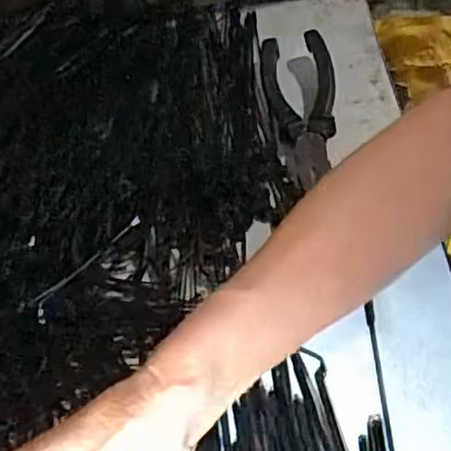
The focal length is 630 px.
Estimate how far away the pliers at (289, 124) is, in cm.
46.4
